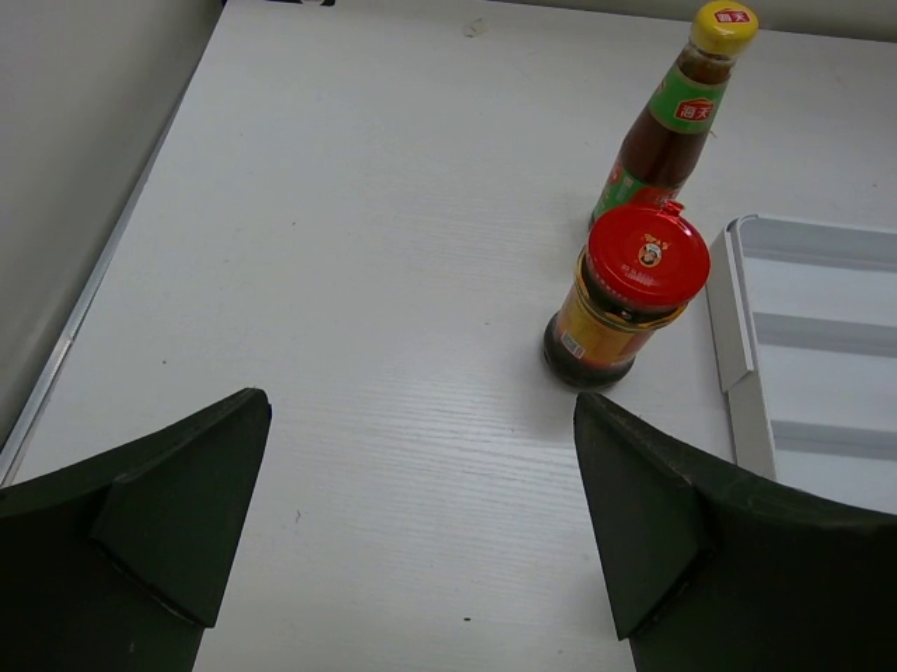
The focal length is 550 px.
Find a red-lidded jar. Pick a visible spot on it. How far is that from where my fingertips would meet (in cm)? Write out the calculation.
Where the fingertips would meet: pixel (418, 403), depth: about 14.9 cm
Red-lidded jar: pixel (642, 265), depth: about 28.7 cm
Forward = object depth - fingertip depth = 28.7 - 14.9 = 13.8 cm
Right of the fingertips: about 11.2 cm
Down from the fingertips: about -5.7 cm
Total distance = sqrt(forward^2 + right^2 + down^2) = sqrt(13.8^2 + 11.2^2 + (-5.7)^2) = 18.7 cm
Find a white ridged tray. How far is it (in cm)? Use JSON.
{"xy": [802, 293], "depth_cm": 43.7}
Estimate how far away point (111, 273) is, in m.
0.43
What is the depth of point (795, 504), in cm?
7.3
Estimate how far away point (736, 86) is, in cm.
55.1
